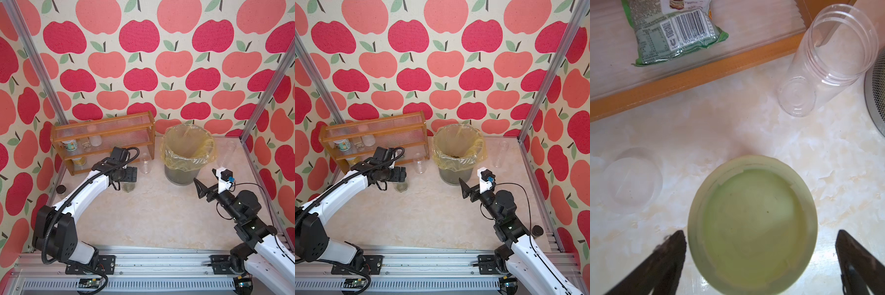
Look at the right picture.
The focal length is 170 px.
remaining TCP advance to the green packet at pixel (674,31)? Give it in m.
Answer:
0.177 m
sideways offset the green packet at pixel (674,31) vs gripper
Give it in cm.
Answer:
10.7 cm left
